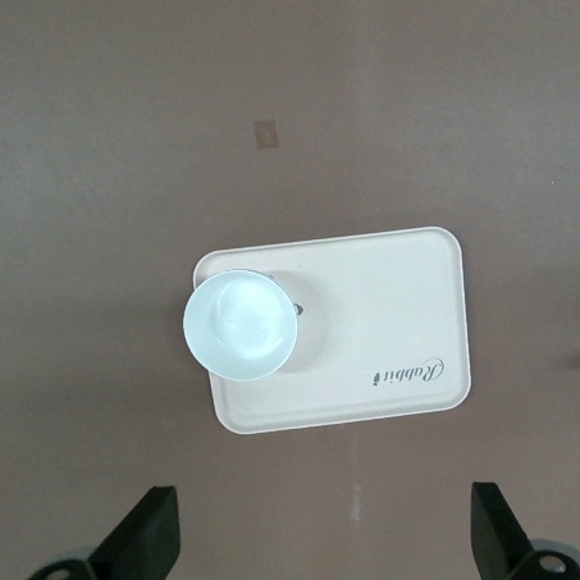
- sideways and up-down fingertip shift to the white bowl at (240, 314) (centimeters; use signs: + is right and up): [-12.4, +1.9]
- forward fingertip travel left to the white bowl (centimeters): 39.7
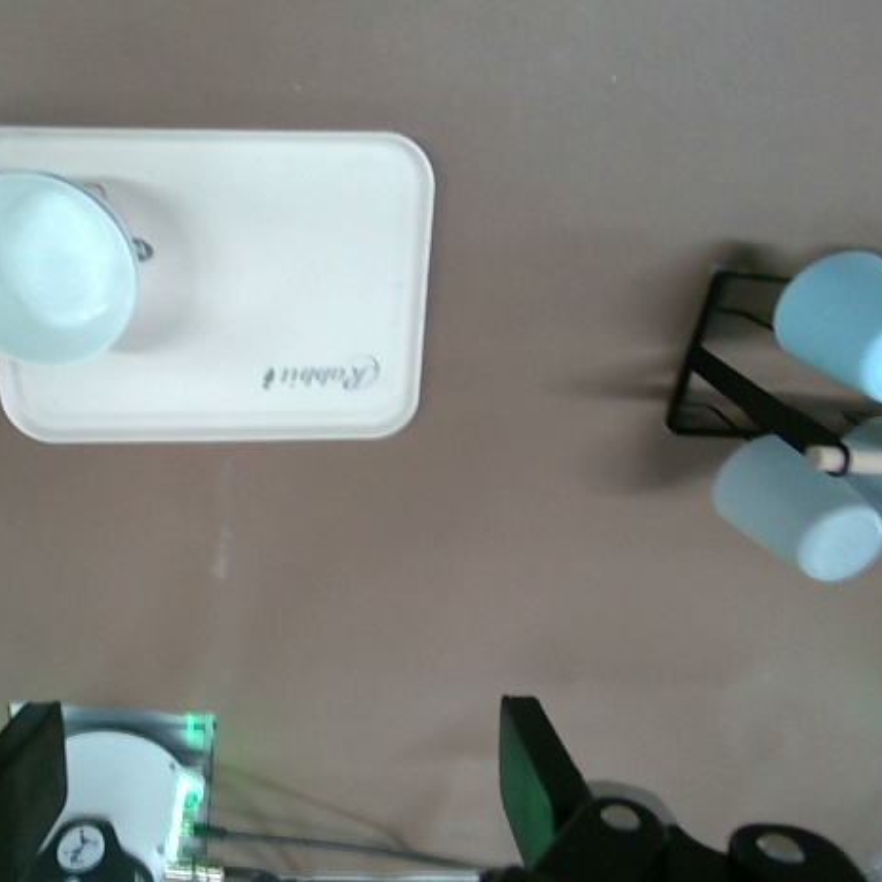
- sideways and up-down fingertip shift to the white bowl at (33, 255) (centimeters; positive means right and up): [-18.6, +15.1]
- forward fingertip travel left to the light blue cup at (852, 316) (centimeters): 26.2
